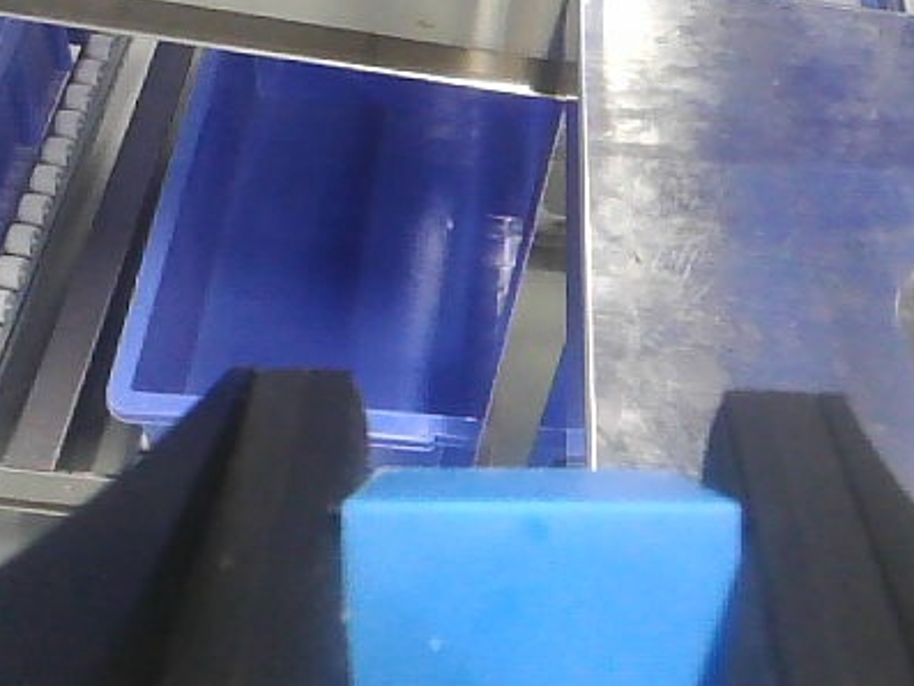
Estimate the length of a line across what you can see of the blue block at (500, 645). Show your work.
Physical size ≈ 3.0 cm
Edges: (348, 645), (717, 645)
Size in pixels = 717 - 348 = 369 px
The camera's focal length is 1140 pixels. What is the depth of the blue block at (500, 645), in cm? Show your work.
Depth = focal length · physical size / size in pixels = 1140 · 3.0 / 369 = 9.3 cm
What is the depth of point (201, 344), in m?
0.975
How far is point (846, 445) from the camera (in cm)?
10.6
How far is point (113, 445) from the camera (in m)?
0.959
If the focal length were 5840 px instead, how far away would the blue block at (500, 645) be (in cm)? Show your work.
Depth = focal length · physical size / size in pixels = 5840 · 3.0 / 369 = 47.5 cm
